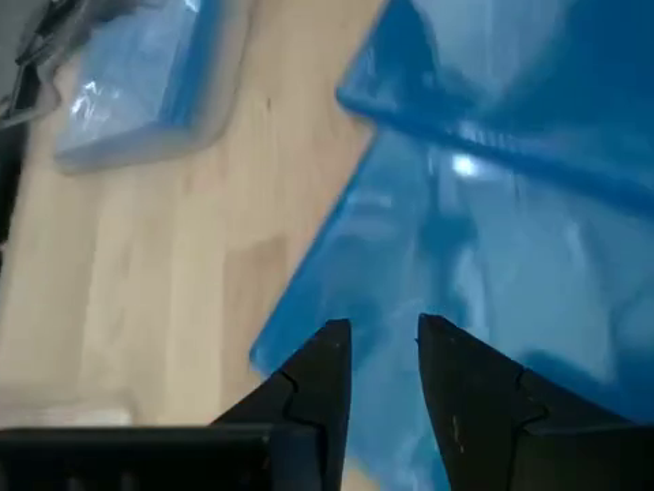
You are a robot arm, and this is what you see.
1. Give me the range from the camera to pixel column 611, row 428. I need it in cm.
Maybe 4.1 centimetres.
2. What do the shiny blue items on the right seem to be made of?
Translucent plastic
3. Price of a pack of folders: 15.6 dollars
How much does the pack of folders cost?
The pack of folders costs 15.6 dollars.
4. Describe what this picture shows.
A black two-fingered gripper is over a light wooden surface with shiny, translucent blue sheet-like items on the right and a clear package with something blue inside at the upper left.
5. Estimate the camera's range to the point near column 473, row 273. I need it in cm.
I'd say 17.2 centimetres.
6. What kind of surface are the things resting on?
A light wooden surface
